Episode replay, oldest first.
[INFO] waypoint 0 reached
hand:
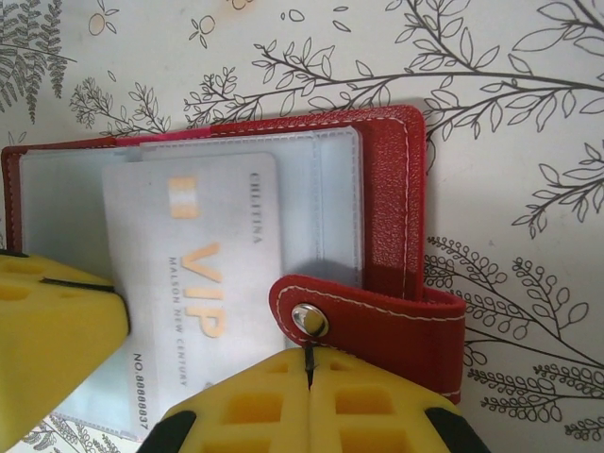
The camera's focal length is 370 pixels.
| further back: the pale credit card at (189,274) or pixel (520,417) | the pale credit card at (189,274) |
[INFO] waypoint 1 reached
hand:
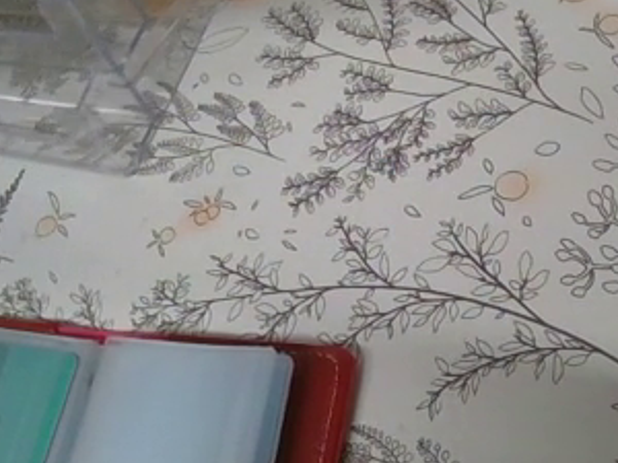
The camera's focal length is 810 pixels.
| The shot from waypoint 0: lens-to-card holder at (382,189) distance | 8.4 cm |
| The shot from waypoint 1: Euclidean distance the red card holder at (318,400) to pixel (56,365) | 8.3 cm |
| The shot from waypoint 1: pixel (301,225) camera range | 23.4 cm |
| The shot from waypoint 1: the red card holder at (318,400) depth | 20.1 cm |
